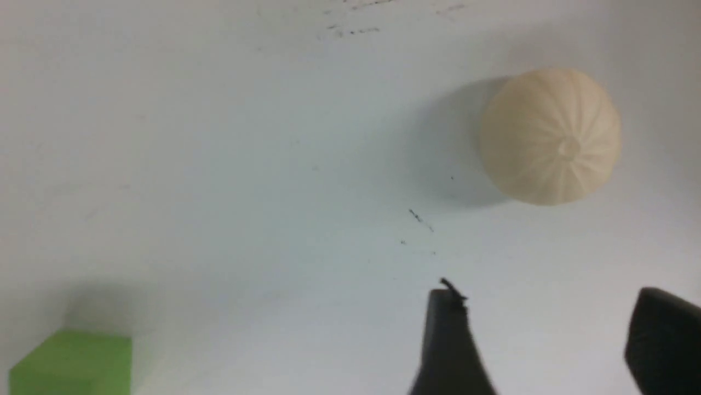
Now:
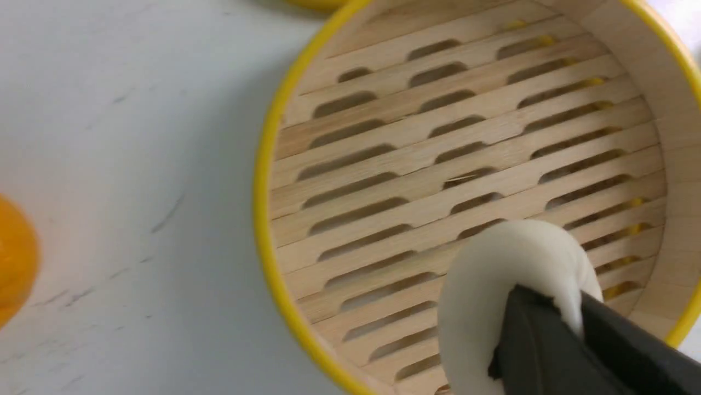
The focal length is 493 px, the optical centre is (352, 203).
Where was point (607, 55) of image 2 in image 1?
out of view
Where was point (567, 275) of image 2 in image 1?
moved
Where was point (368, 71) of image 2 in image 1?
out of view
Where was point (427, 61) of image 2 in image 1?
out of view
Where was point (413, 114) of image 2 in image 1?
out of view
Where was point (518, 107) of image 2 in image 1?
out of view
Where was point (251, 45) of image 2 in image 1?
out of view
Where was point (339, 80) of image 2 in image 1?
out of view
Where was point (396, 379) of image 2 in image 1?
out of view
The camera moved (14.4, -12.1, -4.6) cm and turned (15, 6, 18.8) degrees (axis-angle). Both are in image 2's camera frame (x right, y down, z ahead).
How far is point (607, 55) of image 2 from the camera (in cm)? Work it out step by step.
In image 1: out of view, so can't triangulate
Depth by eye ≈ 26.4 cm
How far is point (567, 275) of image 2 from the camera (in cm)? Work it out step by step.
In image 1: it moved, so can't triangulate
Depth by eye ≈ 10.4 cm
